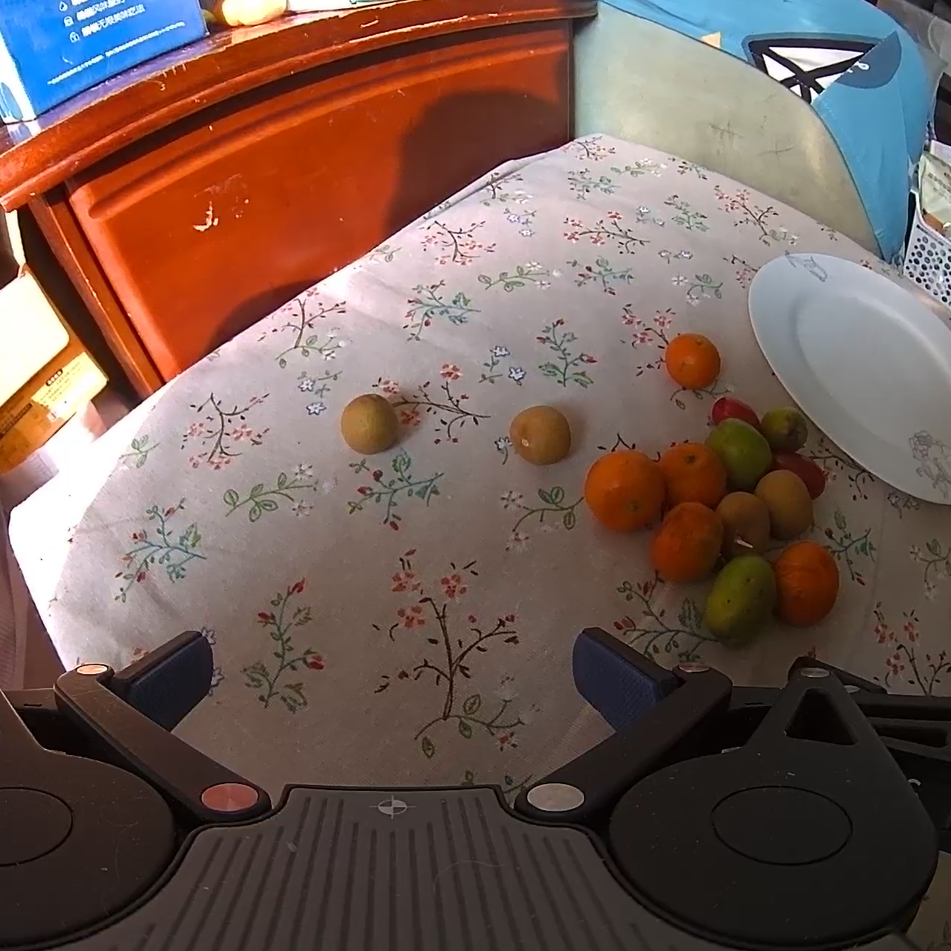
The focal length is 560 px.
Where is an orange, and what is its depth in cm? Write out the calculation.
Pixel: (622, 485)
Edge pixels: (624, 450), (624, 531)
Size in pixels = 531 - 450 = 81 px
True size: about 3.2 cm
Depth = focal length * true size / size in pixels = 560 * 3.2 / 81 = 22.1 cm
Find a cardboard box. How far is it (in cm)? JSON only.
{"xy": [10, 374], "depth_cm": 34.2}
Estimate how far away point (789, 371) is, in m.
0.240
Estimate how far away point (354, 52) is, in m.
0.245
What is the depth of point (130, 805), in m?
0.055
